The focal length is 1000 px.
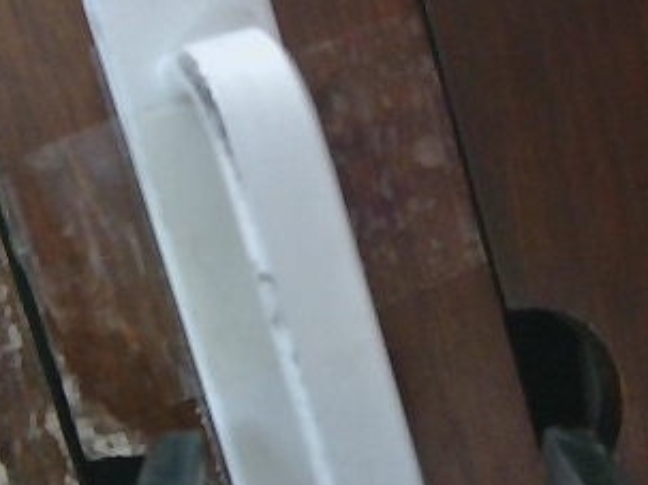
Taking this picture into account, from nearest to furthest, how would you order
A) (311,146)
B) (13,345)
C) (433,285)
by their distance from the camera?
(311,146) < (13,345) < (433,285)

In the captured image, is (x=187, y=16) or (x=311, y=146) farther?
(x=187, y=16)

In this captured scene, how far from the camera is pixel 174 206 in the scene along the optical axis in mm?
161

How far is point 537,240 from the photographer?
188 millimetres

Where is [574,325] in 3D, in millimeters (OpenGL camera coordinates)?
(47, -16, -191)

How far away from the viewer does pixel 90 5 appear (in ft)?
0.52

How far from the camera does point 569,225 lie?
0.622ft

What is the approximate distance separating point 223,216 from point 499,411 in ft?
0.22

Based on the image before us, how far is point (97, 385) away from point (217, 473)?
0.03m

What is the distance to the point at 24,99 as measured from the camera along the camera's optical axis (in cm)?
15.9

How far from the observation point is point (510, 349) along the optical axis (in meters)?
0.19

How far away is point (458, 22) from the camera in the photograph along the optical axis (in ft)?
0.59

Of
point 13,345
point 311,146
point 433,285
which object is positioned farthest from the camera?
point 433,285

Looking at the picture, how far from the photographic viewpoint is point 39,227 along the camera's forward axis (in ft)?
0.53

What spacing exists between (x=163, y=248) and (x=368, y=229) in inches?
1.48

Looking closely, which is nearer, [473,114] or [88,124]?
[88,124]

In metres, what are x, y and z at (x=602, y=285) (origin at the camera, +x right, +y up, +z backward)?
(0.053, -0.008, -0.192)

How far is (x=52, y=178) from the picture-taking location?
0.527 feet

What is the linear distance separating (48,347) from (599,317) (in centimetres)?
10.2

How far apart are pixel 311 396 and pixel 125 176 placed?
5.1 centimetres

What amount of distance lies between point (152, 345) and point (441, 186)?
0.06 metres

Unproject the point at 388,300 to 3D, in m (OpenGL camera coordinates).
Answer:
(0.011, -0.010, -0.180)

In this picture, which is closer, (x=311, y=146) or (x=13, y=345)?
(x=311, y=146)
